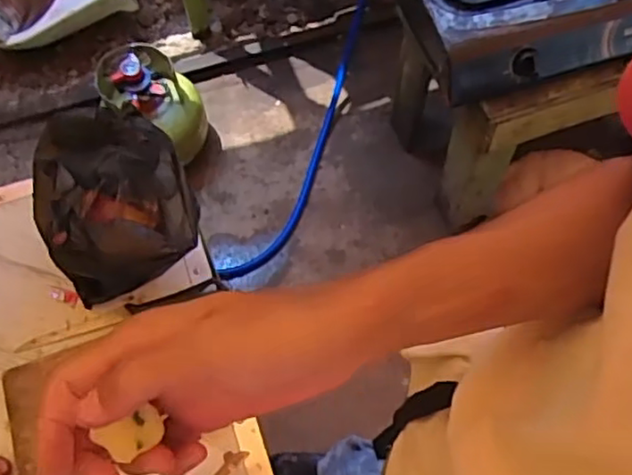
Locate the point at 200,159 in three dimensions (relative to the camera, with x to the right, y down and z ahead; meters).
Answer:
(-0.300, -0.203, 1.679)

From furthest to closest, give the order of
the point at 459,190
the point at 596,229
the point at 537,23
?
the point at 459,190
the point at 537,23
the point at 596,229

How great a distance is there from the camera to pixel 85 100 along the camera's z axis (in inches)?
68.43

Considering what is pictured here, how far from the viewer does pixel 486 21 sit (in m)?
1.070

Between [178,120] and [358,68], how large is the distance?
53.3 centimetres

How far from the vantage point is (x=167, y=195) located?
2.400 feet

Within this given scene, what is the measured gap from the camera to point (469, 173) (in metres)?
1.391

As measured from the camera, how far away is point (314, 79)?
178.6 centimetres

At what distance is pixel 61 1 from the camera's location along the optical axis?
5.206 feet

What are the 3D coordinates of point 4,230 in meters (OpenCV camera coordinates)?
(-0.380, -0.008, 0.789)

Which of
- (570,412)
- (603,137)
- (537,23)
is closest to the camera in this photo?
(570,412)

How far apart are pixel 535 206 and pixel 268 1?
5.358ft

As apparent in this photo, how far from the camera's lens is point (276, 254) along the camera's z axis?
156.9cm

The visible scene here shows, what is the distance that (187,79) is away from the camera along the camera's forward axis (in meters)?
1.718

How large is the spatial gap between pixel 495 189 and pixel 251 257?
592 millimetres

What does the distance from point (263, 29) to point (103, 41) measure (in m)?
0.465

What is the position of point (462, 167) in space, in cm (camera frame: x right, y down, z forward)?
(32.0, -15.3, 140.6)

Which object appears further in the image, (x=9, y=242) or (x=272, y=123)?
(x=272, y=123)

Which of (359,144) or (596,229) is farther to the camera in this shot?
(359,144)

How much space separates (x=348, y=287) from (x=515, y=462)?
0.482 ft

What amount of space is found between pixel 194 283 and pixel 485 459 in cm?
45.6

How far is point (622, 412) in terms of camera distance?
277 millimetres
